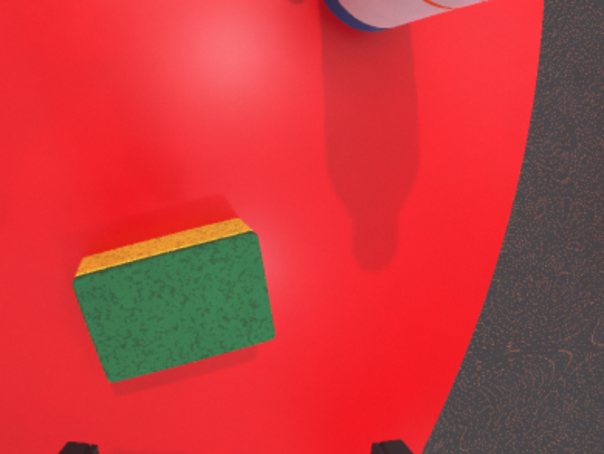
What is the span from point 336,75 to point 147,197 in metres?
0.128

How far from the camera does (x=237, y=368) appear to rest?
261 millimetres

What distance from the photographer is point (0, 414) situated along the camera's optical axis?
0.208 metres

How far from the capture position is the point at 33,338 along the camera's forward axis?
0.687 ft

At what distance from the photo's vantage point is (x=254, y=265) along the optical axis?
0.683ft

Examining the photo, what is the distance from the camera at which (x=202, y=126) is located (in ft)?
0.727

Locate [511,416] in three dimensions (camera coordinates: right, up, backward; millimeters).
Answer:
(988, -814, -1671)

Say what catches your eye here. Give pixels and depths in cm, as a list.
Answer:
- sponge (175, 299): 19.8 cm

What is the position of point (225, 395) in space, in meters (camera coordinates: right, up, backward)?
(-0.049, -0.110, -0.263)

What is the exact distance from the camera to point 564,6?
128.0 centimetres

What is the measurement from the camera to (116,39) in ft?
0.640

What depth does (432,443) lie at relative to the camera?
4.939ft
